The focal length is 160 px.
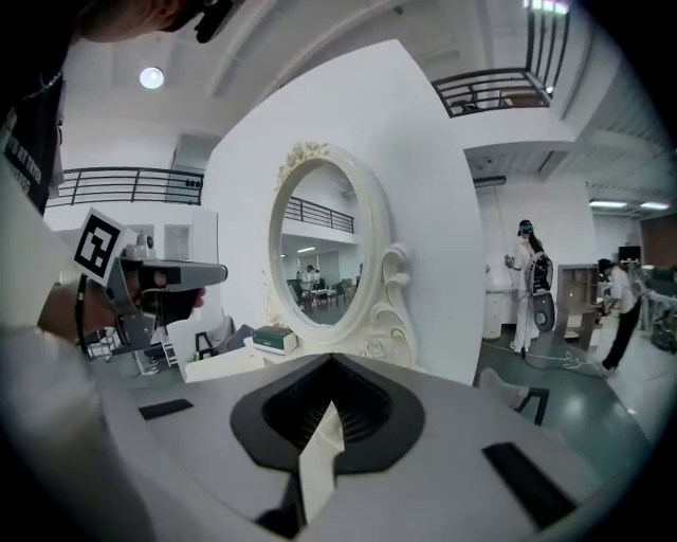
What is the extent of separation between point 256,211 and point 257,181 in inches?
7.22

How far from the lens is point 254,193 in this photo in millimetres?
823

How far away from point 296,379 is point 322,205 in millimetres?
511

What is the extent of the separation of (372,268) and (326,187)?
31.3cm

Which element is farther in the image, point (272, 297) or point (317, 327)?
point (272, 297)

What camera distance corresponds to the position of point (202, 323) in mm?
1295

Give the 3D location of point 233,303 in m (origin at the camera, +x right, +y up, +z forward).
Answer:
(-0.872, -0.247, 1.203)

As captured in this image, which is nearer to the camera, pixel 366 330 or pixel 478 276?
pixel 478 276

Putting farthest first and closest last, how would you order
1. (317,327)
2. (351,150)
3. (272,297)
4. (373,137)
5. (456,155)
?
(272,297)
(317,327)
(351,150)
(373,137)
(456,155)

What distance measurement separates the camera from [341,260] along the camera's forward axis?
471mm

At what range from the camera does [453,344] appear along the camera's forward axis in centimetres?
28.9

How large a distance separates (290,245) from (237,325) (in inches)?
40.00

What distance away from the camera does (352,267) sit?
44.0 cm

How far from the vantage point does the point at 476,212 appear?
0.251 meters

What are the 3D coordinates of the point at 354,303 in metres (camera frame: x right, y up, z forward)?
(0.047, -0.074, 0.399)

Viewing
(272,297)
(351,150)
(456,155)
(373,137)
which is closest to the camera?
(456,155)

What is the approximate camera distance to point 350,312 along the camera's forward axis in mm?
409

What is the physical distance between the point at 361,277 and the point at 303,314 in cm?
33.0

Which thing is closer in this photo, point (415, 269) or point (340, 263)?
point (415, 269)

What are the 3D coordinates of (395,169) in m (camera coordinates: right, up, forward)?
(0.142, 0.253, 0.335)

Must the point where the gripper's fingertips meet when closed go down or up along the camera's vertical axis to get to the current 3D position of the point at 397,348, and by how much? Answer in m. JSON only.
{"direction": "down", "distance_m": 0.121}

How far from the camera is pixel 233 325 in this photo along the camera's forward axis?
124.8 centimetres

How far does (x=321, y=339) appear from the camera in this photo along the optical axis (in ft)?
1.610

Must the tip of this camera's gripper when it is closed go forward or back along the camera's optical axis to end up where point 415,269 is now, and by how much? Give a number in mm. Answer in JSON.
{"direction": "forward", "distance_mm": 226}

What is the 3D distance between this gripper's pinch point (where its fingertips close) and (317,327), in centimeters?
45.0

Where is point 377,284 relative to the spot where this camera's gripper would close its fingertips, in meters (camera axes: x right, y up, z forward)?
(0.100, 0.030, 0.250)

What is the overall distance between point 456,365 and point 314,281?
478 millimetres
